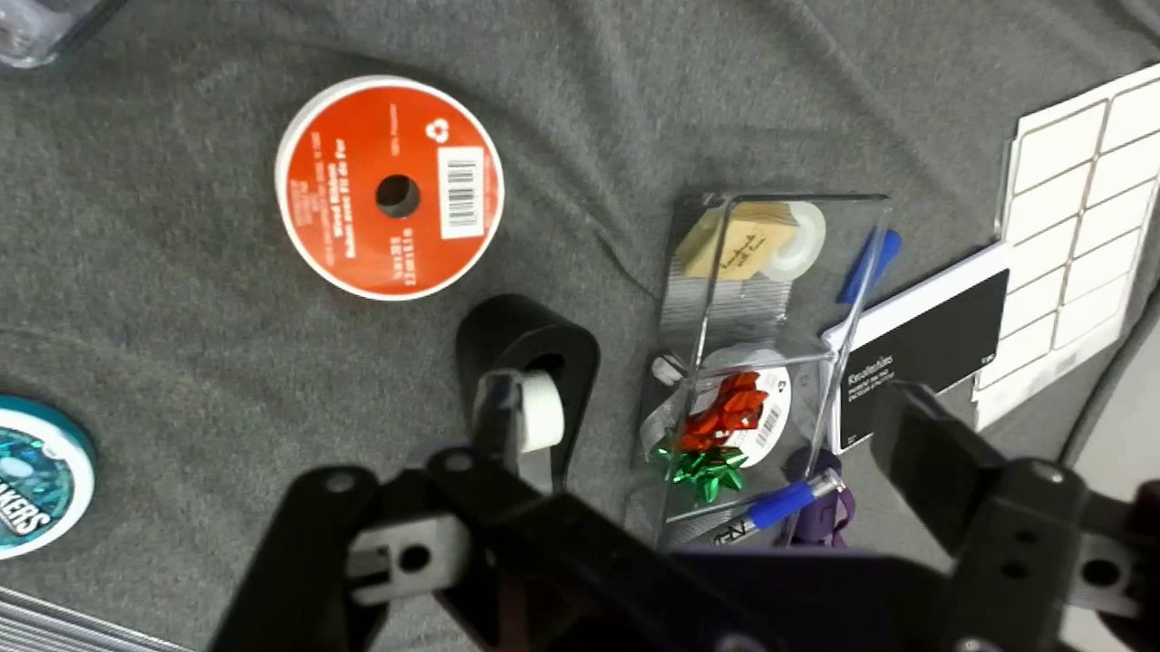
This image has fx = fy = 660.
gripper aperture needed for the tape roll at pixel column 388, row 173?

98mm.

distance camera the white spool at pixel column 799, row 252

429mm.

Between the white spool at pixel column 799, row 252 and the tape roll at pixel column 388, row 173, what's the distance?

265mm.

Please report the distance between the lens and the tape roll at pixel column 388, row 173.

292mm.

